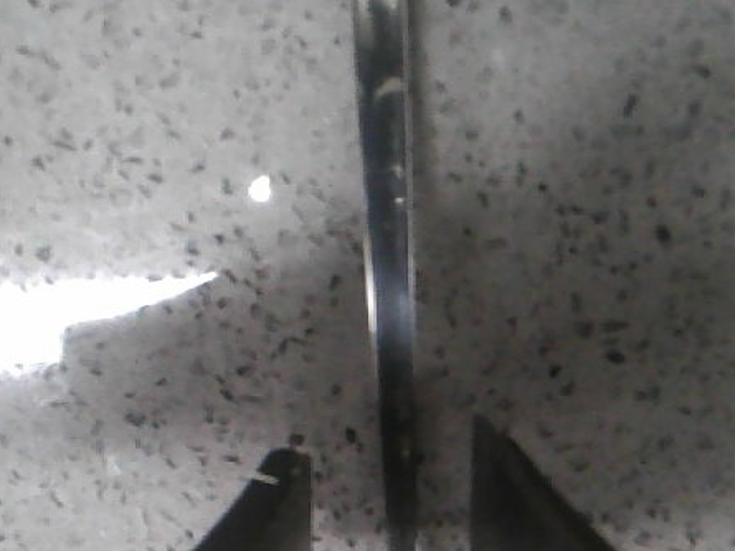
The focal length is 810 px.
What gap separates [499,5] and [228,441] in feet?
0.261

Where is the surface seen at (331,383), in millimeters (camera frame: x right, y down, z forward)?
(-6, 17, 131)

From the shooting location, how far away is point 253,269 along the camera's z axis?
126 millimetres

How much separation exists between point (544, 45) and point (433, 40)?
1.6cm

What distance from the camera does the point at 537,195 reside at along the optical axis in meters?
0.125

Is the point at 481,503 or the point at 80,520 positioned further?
the point at 80,520

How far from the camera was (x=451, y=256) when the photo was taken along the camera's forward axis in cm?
12.7

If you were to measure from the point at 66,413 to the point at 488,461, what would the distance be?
68mm

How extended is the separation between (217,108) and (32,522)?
0.074 metres

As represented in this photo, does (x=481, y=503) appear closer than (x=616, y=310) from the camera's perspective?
Yes

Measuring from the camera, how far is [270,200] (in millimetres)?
124

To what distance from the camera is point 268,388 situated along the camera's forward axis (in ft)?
0.429

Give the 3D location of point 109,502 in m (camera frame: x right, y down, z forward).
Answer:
(-0.042, 0.037, 0.134)

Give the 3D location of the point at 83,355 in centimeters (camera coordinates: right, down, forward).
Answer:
(-4.4, 1.3, 12.9)

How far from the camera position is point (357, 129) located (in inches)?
4.79

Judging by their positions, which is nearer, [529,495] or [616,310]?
[529,495]

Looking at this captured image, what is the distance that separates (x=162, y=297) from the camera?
0.417 feet

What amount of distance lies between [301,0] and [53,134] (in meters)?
0.041

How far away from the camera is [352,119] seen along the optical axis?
122 mm

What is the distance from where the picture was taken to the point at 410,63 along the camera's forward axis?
12.0 centimetres

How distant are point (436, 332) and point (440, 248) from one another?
0.54 inches
